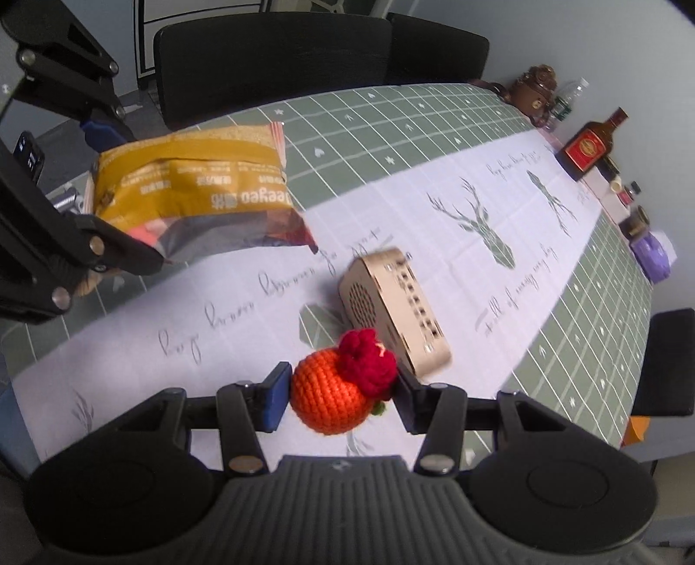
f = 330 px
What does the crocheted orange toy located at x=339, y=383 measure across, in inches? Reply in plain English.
The crocheted orange toy located at x=339, y=383 measures 1.8 inches across.
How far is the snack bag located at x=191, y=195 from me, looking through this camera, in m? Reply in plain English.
In camera coordinates, the snack bag located at x=191, y=195 has a depth of 0.120 metres.
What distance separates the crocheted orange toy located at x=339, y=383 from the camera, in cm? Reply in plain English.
The crocheted orange toy located at x=339, y=383 lies at roughly 12.5 centimetres from the camera.
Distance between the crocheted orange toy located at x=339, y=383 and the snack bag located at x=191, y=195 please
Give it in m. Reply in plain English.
The crocheted orange toy located at x=339, y=383 and the snack bag located at x=191, y=195 sit about 0.097 metres from each other.
